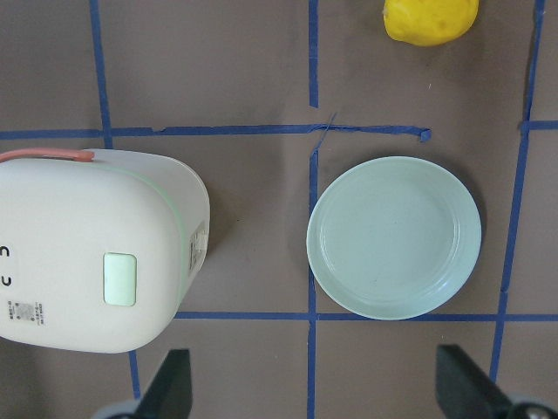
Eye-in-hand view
Measured from the camera, the button is 12.5 in away.
Measured end to end, the button is approximately 1.7 in.
A gripper closing on the button needs an opening of about 1.0 in.
